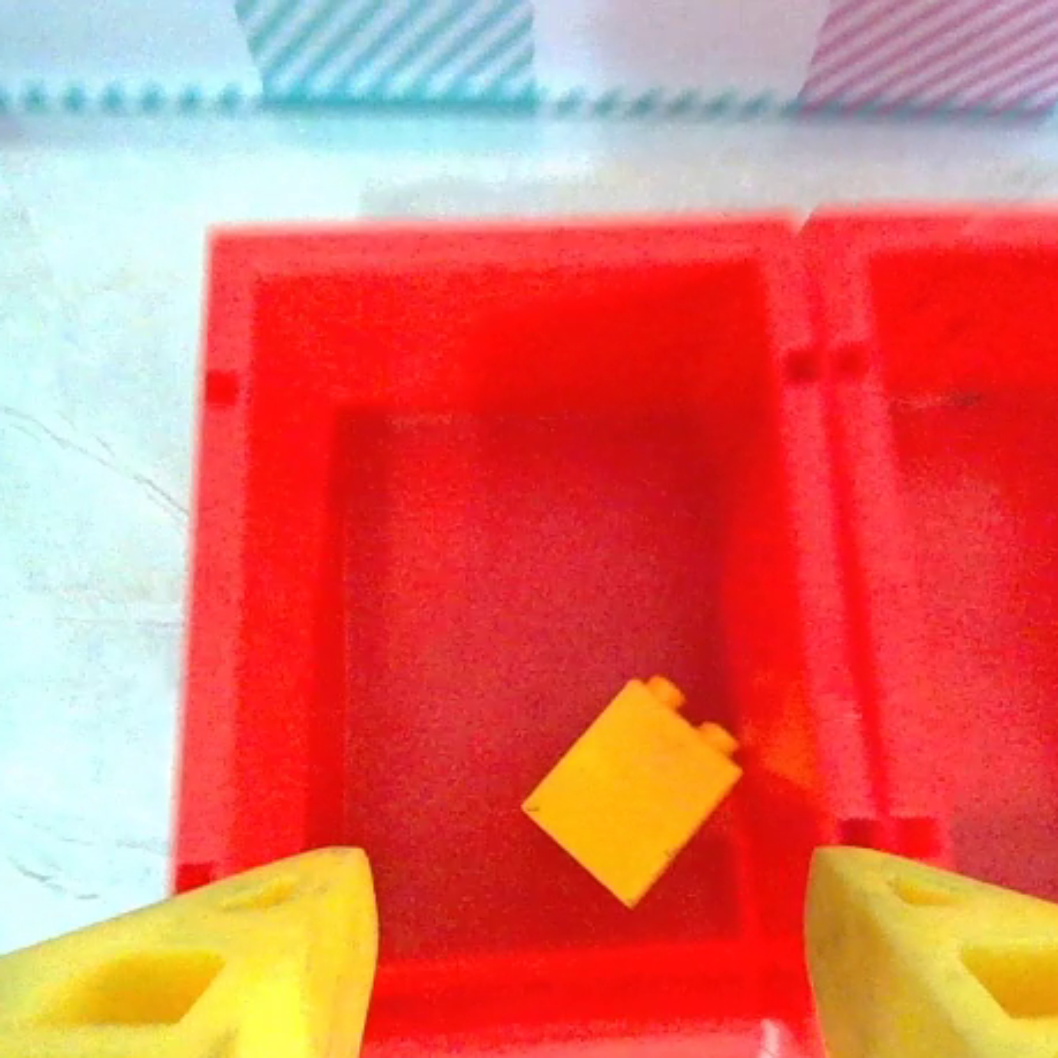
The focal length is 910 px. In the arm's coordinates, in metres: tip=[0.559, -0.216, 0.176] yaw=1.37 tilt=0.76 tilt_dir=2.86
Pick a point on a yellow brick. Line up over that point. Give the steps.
Yellow brick: at (630, 796)
Going straight down, the gripper lands at: (545, 866)
Offset right in the picture ≈ 0.017 m
Offset up in the picture ≈ 0.016 m
Picture right, in the arm's axes = (cos(yaw), sin(yaw)) = (cos(1.37), sin(1.37)) = (0.199, 0.980)
Picture up, in the arm's axes = (-sin(yaw), cos(yaw)) = (-0.980, 0.199)
Move = offset right × picture right + offset up × picture up = 0.017 × (0.199, 0.980) + 0.016 × (-0.980, 0.199) = (-0.012, 0.020) m
Target = tip + move = (0.559, -0.216) + (-0.012, 0.020) = (0.547, -0.196) m
Length of the move = √((-0.012)² + 0.020²) = 0.023 m
Lined up before moving (within 0.02 m)? 0.023 ≥ 0.02, so no
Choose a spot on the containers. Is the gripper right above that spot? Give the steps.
Containers: at (273, 577)
Going straight down, the gripper lands at: (545, 866)
Offset right in the picture ≈ -0.056 m
Offset up in the picture ≈ 0.057 m
Picture right, in the arm's axes = (cos(yaw), sin(yaw)) = (cos(1.37), sin(1.37)) = (0.199, 0.980)
Picture up, in the arm's axes = (-sin(yaw), cos(yaw)) = (-0.980, 0.199)
Move = offset right × picture right + offset up × picture up = -0.056 × (0.199, 0.980) + 0.057 × (-0.980, 0.199) = (-0.067, -0.044) m
Target = tip + move = (0.559, -0.216) + (-0.067, -0.044) = (0.492, -0.260) m
Length of the move = √((-0.067)² + (-0.044)²) = 0.080 m
Lined up (within 0.02 m)? 0.080 ≥ 0.02, so no
